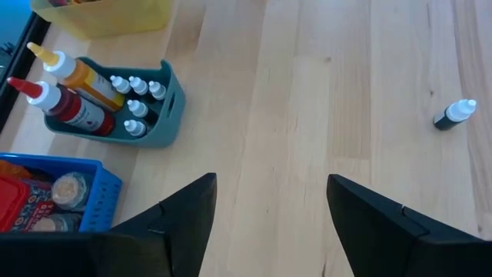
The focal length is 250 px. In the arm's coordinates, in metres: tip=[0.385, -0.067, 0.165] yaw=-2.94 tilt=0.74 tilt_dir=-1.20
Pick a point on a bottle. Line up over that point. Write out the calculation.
Bottle: at (62, 104)
Where the gripper would land: (283, 216)
Error right in the picture ~ -0.229 m
Error up in the picture ~ 0.114 m
Picture right, in the arm's axes = (cos(yaw), sin(yaw)) = (cos(-2.94), sin(-2.94)) = (-0.980, -0.200)
Picture up, in the arm's axes = (-sin(yaw), cos(yaw)) = (0.200, -0.980)
Move = error right * picture right + error up * picture up = -0.229 * (-0.980, -0.200) + 0.114 * (0.200, -0.980) = (0.247, -0.066) m
New position = tip + move = (0.385, -0.067) + (0.247, -0.066) = (0.632, -0.133) m
Distance to move = sqrt(0.247**2 + (-0.066)**2) = 0.256 m
Lined up before moving (within 0.02 m)? 0.256 >= 0.02, so no
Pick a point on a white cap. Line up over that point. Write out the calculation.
White cap: at (135, 127)
Where the gripper would land: (283, 216)
Error right in the picture ~ -0.163 m
Error up in the picture ~ 0.099 m
Picture right, in the arm's axes = (cos(yaw), sin(yaw)) = (cos(-2.94), sin(-2.94)) = (-0.980, -0.200)
Picture up, in the arm's axes = (-sin(yaw), cos(yaw)) = (0.200, -0.980)
Move = error right * picture right + error up * picture up = -0.163 * (-0.980, -0.200) + 0.099 * (0.200, -0.980) = (0.180, -0.064) m
New position = tip + move = (0.385, -0.067) + (0.180, -0.064) = (0.565, -0.131) m
Distance to move = sqrt(0.180**2 + (-0.064)**2) = 0.191 m
Lined up before moving (within 0.02 m)? 0.191 >= 0.02, so no
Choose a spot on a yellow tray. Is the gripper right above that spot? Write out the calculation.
Yellow tray: at (104, 18)
Where the gripper would land: (283, 216)
Error right in the picture ~ -0.239 m
Error up in the picture ~ 0.277 m
Picture right, in the arm's axes = (cos(yaw), sin(yaw)) = (cos(-2.94), sin(-2.94)) = (-0.980, -0.200)
Picture up, in the arm's axes = (-sin(yaw), cos(yaw)) = (0.200, -0.980)
Move = error right * picture right + error up * picture up = -0.239 * (-0.980, -0.200) + 0.277 * (0.200, -0.980) = (0.290, -0.224) m
New position = tip + move = (0.385, -0.067) + (0.290, -0.224) = (0.675, -0.291) m
Distance to move = sqrt(0.290**2 + (-0.224)**2) = 0.366 m
Lined up (within 0.02 m)? 0.366 >= 0.02, so no
